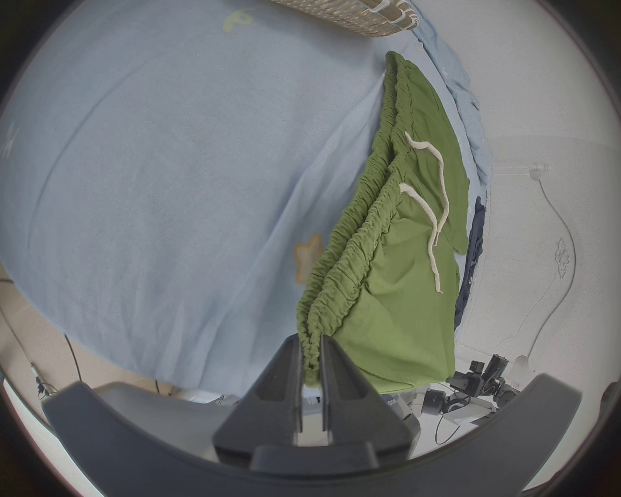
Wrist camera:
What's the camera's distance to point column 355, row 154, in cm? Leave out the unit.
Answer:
13.6
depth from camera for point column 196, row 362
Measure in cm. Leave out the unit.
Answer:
8.8
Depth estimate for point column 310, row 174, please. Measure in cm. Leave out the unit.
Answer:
11.4
